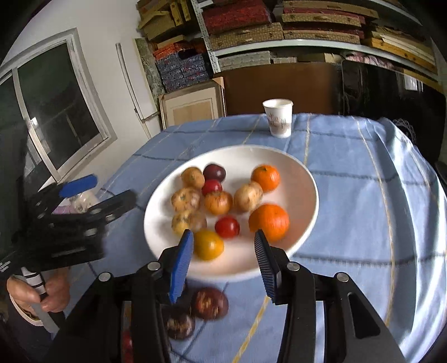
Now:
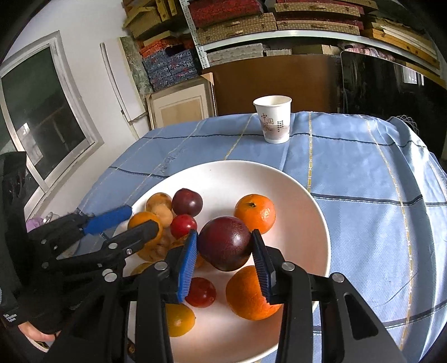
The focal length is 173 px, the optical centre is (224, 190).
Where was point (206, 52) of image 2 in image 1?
[217, 57]
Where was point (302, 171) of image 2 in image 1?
[300, 156]
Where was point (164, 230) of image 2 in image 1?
[196, 190]
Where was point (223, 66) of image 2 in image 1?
[233, 72]
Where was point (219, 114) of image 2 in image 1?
[229, 114]
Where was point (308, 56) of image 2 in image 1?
[312, 64]
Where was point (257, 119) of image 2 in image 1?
[265, 119]
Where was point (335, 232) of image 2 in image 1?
[324, 195]
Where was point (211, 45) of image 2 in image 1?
[222, 51]
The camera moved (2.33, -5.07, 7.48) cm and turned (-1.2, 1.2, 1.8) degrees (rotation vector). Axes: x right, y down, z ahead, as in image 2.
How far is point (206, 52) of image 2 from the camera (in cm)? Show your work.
In image 1: (217, 57)
Lens distortion: too large to triangulate
Estimated depth ≈ 93.3 cm
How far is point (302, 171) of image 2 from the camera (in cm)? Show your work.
In image 1: (300, 156)
Lens distortion: too large to triangulate
Estimated depth ≈ 24.8 cm
